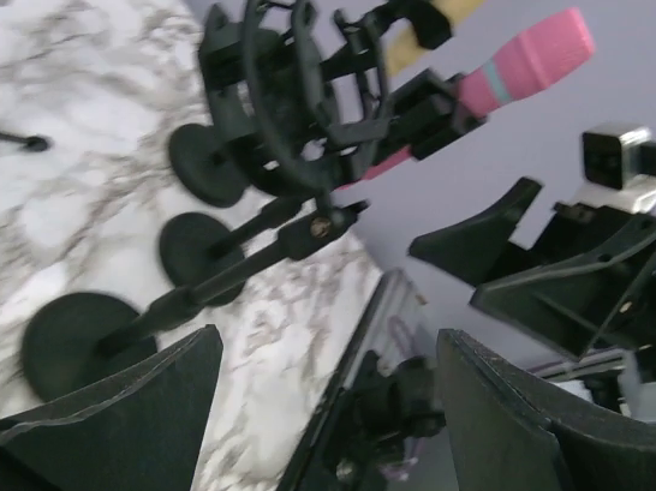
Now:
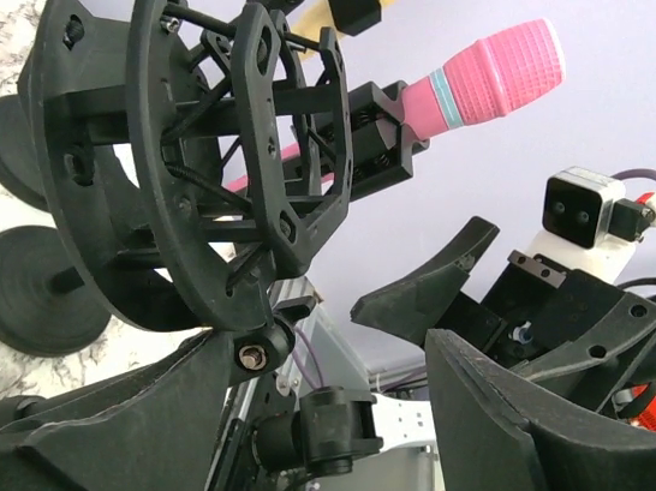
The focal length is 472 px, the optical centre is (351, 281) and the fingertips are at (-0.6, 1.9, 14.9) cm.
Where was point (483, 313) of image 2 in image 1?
[531, 257]
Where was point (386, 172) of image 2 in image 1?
[439, 133]
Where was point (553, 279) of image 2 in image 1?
[586, 218]
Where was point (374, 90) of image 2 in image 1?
[429, 74]
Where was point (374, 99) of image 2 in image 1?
[429, 79]
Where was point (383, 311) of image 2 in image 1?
[436, 249]
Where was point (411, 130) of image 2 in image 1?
[466, 106]
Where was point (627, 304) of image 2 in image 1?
[636, 221]
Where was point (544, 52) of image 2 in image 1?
[570, 31]
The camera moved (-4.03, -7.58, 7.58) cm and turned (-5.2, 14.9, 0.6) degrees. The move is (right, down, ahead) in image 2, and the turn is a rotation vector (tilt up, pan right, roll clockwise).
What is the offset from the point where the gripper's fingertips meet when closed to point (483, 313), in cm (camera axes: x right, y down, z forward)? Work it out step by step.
Match in image 1: (531, 257)
Lens distortion: small
Without the rotation = (531, 257) rotated by (5.2, -14.9, -0.6) degrees = (401, 215)
Disparity in y = 215 − 313 = -98 px
Pixels from centre = 215 − 281 = -66 px
Depth = (focal length × move down − pixels from centre × move ahead) ÷ disparity = (472 × (-7.58) − (-66) × 7.58) ÷ (-98) = (-3577.76 − (-500.28)) ÷ (-98) = -3077.48 ÷ (-98) = 31.4 cm
Right of the camera = (x − centre x) × depth ÷ focal length = (483 − 351) × 31.4 ÷ 472 = 8.8 cm
Down from the camera = (y − centre y) × depth ÷ focal length = (313 − 281) × 31.4 ÷ 472 = 2.1 cm
Offset = (right, down, depth) − fingertips = (8.8, 2.1, 31.4) − (-0.6, 1.9, 14.9) = (9.4, 0.2, 16.5) cm
Between the fingers? no
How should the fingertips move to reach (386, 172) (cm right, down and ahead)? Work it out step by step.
Match in image 1: (439, 133)
Lens distortion: small
Without the rotation = (439, 133) rotated by (5.2, -14.9, -0.6) degrees = (314, 86)
Disparity in y = 86 − 172 = -86 px
Pixels from centre = 86 − 281 = -195 px
Depth = (focal length × move down − pixels from centre × move ahead) ÷ disparity = (472 × (-7.58) − (-195) × 7.58) ÷ (-86) = (-3577.76 − (-1478.1)) ÷ (-86) = -2099.66 ÷ (-86) = 24.4 cm
Right of the camera = (x − centre x) × depth ÷ focal length = (386 − 351) × 24.4 ÷ 472 = 1.8 cm
Down from the camera = (y − centre y) × depth ÷ focal length = (172 − 281) × 24.4 ÷ 472 = -5.6 cm
Offset = (right, down, depth) − fingertips = (1.8, -5.6, 24.4) − (-0.6, 1.9, 14.9) = (2.4, -7.5, 9.5) cm
Between the fingers? no
